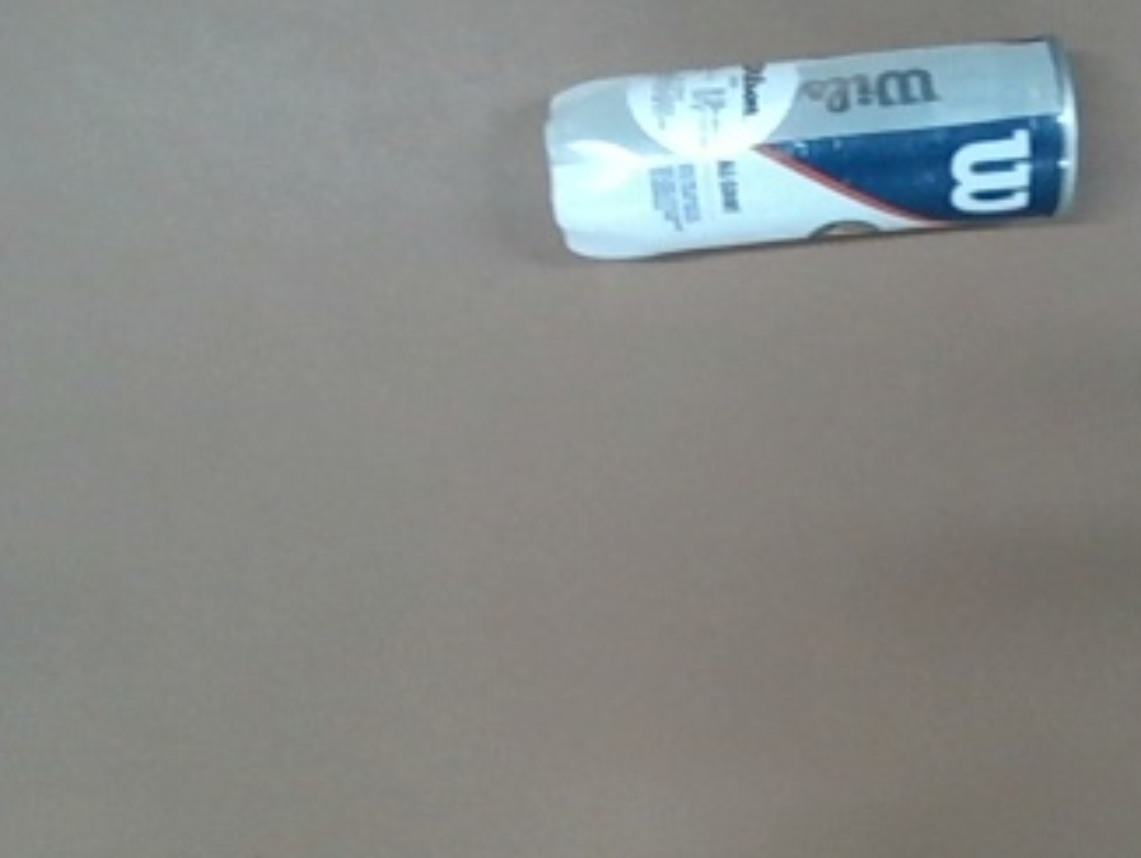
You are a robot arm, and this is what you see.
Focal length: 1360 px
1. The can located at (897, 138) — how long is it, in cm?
End to end, the can located at (897, 138) spans about 20.9 cm.
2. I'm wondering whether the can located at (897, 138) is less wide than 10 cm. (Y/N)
Y.
